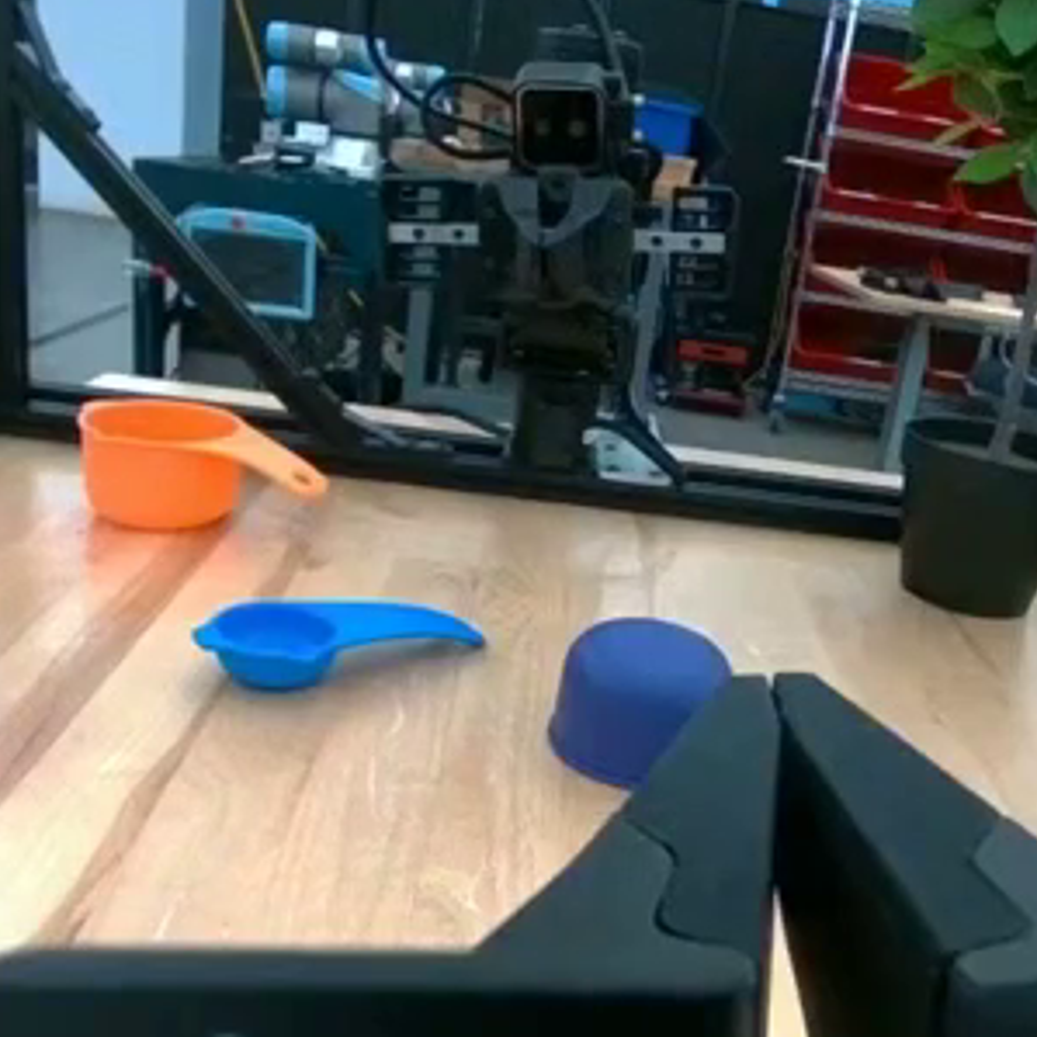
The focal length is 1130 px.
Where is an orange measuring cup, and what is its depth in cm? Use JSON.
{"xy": [168, 449], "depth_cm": 57.1}
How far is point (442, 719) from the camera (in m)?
0.455
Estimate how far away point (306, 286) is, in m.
2.485
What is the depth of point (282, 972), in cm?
3.5
